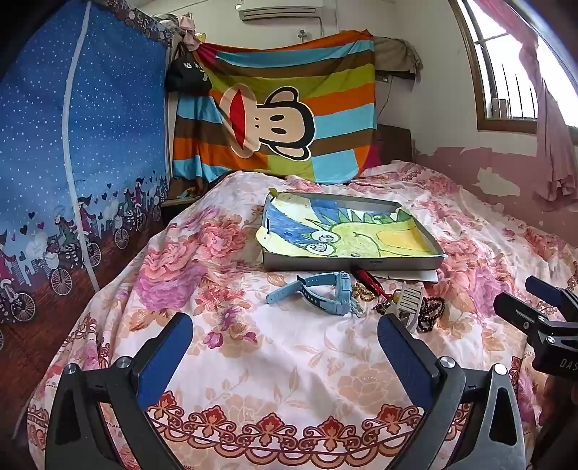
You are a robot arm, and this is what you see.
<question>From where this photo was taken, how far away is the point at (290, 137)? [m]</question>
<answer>1.411 meters.</answer>
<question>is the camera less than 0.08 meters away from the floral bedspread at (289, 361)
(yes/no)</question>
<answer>No.</answer>
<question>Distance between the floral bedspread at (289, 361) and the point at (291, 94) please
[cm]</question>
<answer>178.0 centimeters.</answer>
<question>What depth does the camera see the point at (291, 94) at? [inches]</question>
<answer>55.1 inches.</answer>
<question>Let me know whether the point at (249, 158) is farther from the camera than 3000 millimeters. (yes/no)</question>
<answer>No.</answer>
